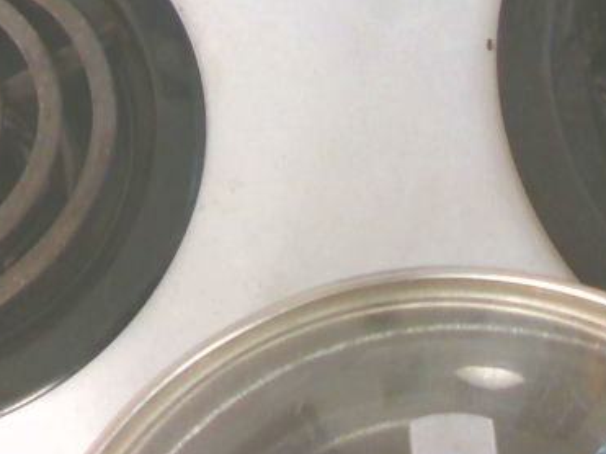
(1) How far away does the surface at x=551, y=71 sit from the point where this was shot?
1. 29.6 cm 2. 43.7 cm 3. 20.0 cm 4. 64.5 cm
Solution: 1
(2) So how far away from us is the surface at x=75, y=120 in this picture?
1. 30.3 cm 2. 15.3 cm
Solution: 1
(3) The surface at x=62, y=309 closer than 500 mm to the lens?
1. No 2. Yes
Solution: 2
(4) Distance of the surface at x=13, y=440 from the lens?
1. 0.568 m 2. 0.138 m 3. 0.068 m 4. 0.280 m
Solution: 4
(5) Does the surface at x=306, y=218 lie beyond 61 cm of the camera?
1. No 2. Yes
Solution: 1
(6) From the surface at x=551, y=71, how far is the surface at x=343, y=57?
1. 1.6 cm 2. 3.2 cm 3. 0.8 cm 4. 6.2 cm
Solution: 4
